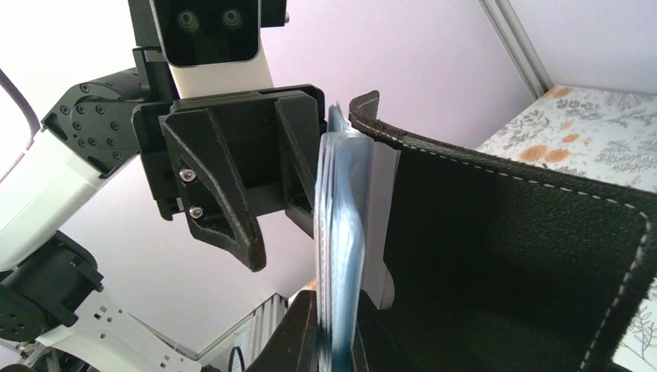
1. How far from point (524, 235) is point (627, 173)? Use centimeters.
47.1 cm
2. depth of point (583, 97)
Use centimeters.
55.8 cm
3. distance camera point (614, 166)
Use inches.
16.9 in
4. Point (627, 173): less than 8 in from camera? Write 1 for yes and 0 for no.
0
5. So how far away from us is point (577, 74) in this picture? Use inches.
22.6 in
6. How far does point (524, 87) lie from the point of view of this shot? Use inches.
26.4 in
